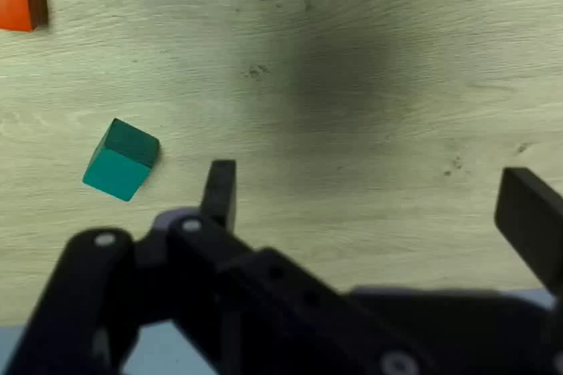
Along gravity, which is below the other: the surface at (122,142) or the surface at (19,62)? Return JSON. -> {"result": "surface at (19,62)"}
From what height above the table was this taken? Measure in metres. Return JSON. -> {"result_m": 0.414}
